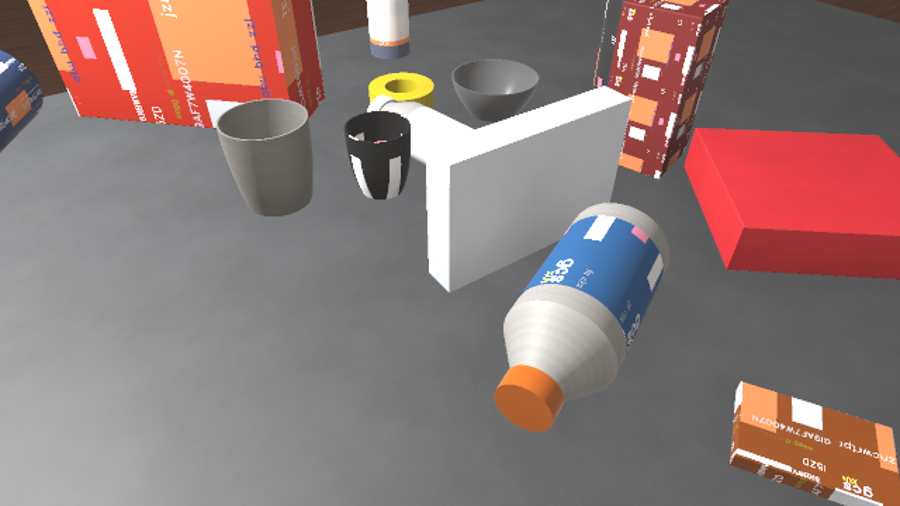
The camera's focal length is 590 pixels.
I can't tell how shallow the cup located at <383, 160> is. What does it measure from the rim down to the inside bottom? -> About 5.2 cm.
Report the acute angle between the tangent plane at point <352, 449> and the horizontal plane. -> About 0 deg.
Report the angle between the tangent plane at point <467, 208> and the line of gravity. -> About 0 deg.
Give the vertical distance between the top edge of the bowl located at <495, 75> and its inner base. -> About 2.9 cm.
